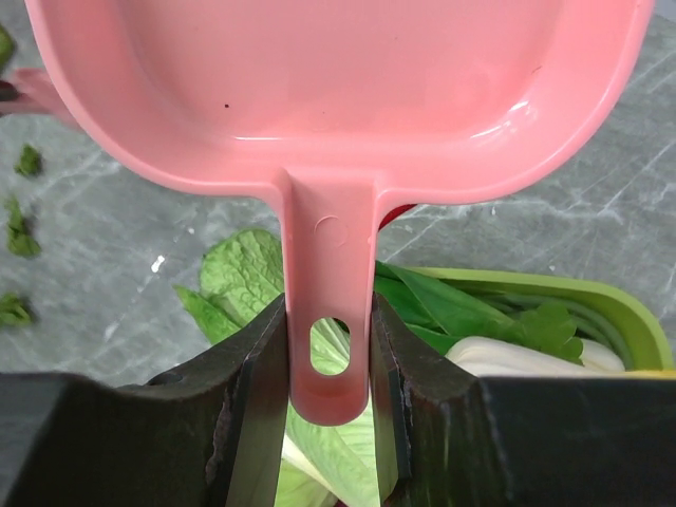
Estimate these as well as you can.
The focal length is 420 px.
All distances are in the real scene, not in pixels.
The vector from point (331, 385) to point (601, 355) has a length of 10.7 in.
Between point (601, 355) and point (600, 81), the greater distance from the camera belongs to point (601, 355).
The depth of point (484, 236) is 16.0 in.
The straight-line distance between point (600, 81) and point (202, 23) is 4.1 in.
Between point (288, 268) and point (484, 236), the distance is 12.8 in.
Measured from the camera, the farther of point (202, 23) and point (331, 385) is point (331, 385).
